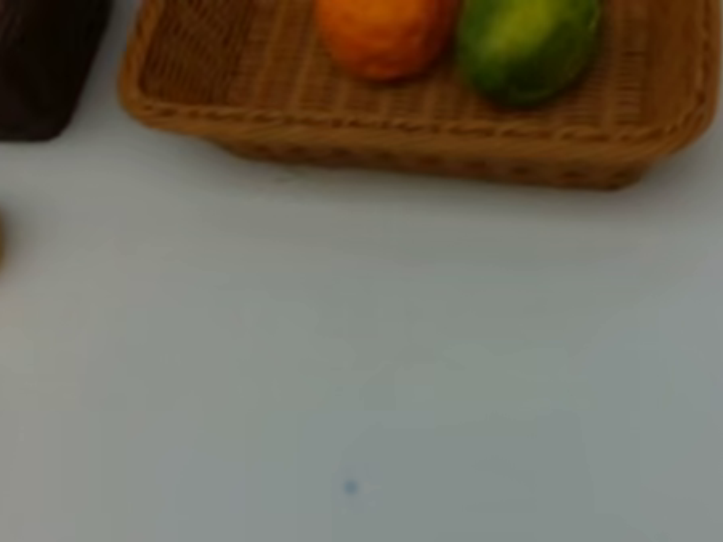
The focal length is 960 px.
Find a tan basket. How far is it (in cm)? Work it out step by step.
Pixel: (420, 130)
Edge pixels: (119, 94), (717, 94)
Size in pixels = 717 - 119 = 598 px
True size ~ 28.3 cm
Distance = focal length * true size / size in pixels = 960 * 28.3 / 598 = 45.4 cm
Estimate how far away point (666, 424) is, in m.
0.440
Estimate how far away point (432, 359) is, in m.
0.468
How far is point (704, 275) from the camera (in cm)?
47.3
